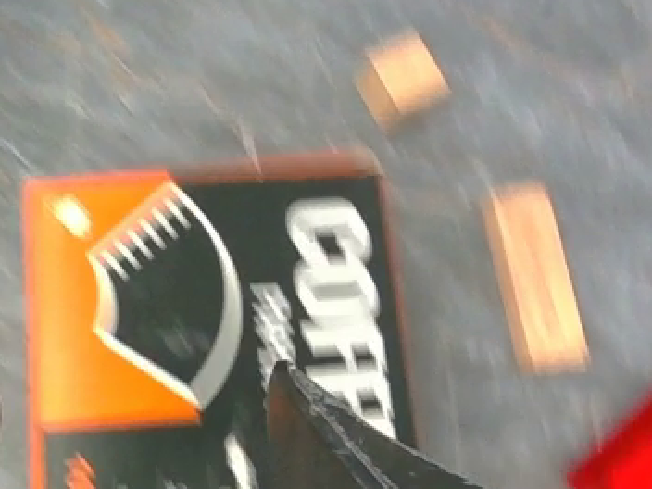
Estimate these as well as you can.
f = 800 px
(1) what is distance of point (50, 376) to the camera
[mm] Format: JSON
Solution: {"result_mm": 262}
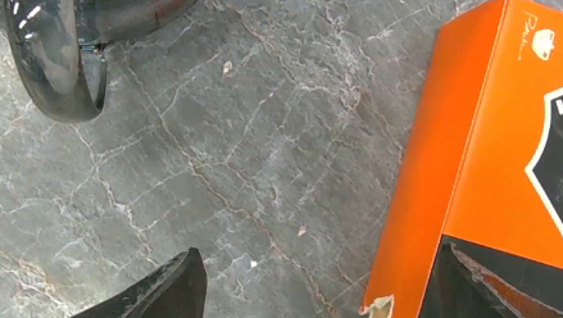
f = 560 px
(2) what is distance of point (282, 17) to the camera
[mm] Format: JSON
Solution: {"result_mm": 233}
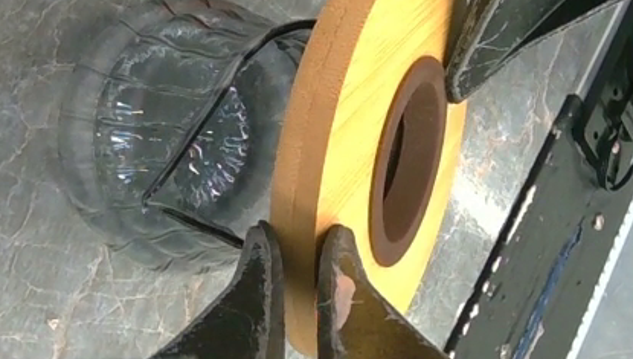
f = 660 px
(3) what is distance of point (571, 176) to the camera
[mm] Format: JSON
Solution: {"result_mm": 463}
